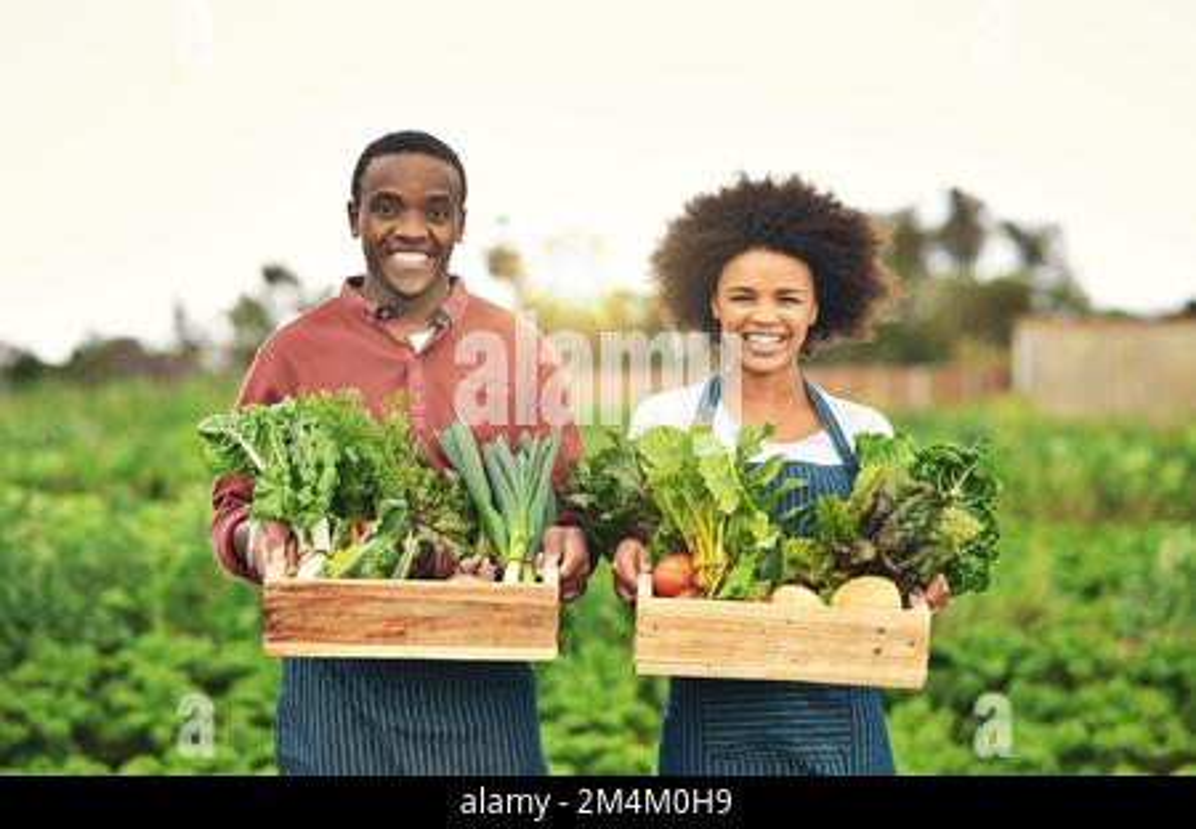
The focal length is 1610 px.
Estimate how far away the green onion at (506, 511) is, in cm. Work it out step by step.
Edge pixels: (504, 435), (504, 581)
Real span ≈ 30.4 cm
Apparent span = 581 − 435 = 146 px
Depth = focal length × real span ÷ apparent span = 1610 × 30.4 ÷ 146 = 335.2 cm
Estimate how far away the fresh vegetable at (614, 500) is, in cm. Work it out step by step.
Edge pixels: (605, 426), (645, 542)
Real span ≈ 25.9 cm
Apparent span = √((645 − 605)² + (542 − 426)²) = 123 px
Depth = focal length × real span ÷ apparent span = 1610 × 25.9 ÷ 123 = 339.0 cm
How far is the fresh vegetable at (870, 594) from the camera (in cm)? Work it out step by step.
Edge pixels: (830, 597), (901, 598)
Real span ≈ 13.8 cm
Apparent span = √((901 − 830)² + (598 − 597)²) = 71 px
Depth = focal length × real span ÷ apparent span = 1610 × 13.8 ÷ 71 = 312.9 cm
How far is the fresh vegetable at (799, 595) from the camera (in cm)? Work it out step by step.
Edge pixels: (769, 597), (823, 602)
Real span ≈ 10.6 cm
Apparent span = √((823 − 769)² + (602 − 597)²) = 54 px
Depth = focal length × real span ÷ apparent span = 1610 × 10.6 ÷ 54 = 316.0 cm
